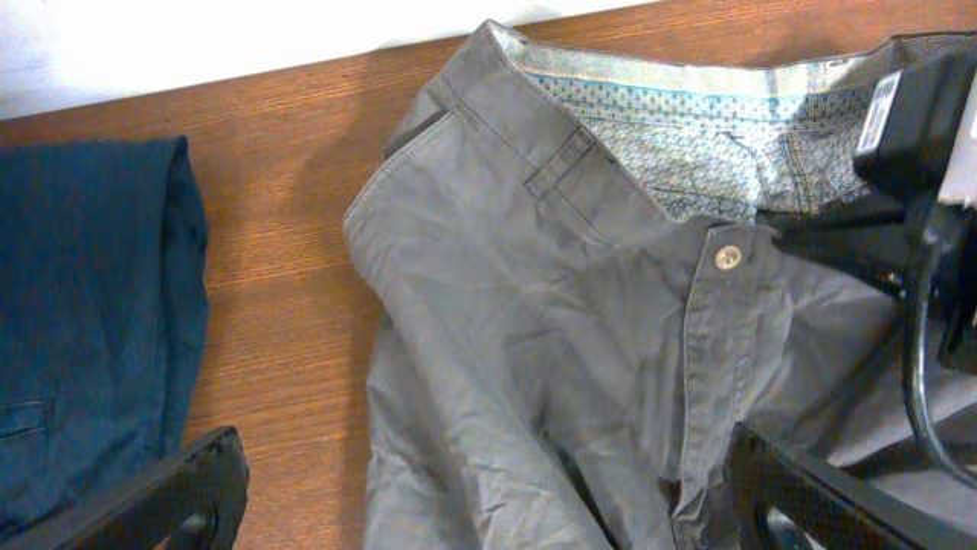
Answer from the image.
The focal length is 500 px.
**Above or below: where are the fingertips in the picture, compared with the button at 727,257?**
Below

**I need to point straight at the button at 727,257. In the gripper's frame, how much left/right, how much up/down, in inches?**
Right 5.5 in, down 1.8 in

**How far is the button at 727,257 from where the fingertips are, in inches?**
9.6 in

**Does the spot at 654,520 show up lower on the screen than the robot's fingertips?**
Yes

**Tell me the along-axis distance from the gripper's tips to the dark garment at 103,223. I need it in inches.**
6.9 in

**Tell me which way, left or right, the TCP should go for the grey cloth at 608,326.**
Right

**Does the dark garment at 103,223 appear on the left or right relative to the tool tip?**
Left

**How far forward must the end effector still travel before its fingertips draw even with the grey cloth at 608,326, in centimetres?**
18.7 cm

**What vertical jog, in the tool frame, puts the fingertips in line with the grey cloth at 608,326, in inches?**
Down 3.4 in

